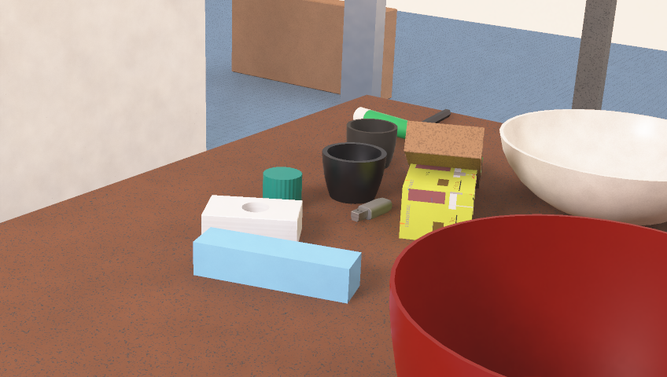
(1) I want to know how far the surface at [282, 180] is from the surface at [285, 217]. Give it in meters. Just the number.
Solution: 0.07
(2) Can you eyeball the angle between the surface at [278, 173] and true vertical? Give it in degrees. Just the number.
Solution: 90
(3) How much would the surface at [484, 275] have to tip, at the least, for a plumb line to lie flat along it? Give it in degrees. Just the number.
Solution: 10
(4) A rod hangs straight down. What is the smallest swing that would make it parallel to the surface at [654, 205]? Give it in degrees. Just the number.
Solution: 31
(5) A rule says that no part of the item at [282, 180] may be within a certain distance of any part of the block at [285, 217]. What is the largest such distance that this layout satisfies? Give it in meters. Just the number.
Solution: 0.03
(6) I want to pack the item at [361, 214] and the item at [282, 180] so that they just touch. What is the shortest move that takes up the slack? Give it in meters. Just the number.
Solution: 0.05
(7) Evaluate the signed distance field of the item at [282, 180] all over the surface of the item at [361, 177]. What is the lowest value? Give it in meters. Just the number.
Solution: 0.02
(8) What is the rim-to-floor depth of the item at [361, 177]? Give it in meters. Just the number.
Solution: 0.03
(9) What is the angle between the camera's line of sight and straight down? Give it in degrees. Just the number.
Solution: 70
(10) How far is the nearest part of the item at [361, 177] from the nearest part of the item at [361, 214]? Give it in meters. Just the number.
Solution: 0.01
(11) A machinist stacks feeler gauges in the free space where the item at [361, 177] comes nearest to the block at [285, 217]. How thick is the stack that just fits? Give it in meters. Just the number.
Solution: 0.06
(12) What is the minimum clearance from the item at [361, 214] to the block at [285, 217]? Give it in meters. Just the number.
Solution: 0.04
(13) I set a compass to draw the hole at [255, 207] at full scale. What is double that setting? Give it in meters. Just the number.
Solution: 0.02
